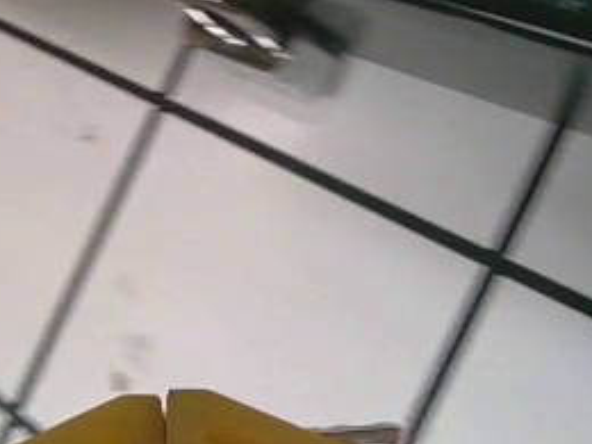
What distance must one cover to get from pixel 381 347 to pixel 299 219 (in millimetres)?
37

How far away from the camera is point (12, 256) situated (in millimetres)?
266

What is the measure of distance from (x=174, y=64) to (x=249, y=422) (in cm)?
18.1

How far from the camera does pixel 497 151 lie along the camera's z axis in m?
0.22

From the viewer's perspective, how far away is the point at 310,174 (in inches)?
9.18

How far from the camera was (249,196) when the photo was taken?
0.783ft

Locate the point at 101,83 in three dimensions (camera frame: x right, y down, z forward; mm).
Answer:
(-58, -41, 261)

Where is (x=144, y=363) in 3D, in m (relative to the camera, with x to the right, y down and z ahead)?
(-0.041, 0.038, 0.245)

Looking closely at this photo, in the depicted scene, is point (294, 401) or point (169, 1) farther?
point (169, 1)

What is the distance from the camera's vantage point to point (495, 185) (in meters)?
0.22

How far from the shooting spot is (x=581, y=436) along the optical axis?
20.4cm

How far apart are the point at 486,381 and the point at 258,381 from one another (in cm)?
5.5

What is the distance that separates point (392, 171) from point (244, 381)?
0.211ft

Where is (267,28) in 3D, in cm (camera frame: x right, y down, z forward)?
(-0.6, -4.2, 19.6)

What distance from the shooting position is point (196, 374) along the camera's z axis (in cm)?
23.9

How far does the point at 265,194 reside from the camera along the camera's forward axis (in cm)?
23.7

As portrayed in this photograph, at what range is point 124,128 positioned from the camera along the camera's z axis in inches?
10.07

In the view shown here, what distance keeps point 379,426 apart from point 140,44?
0.403ft
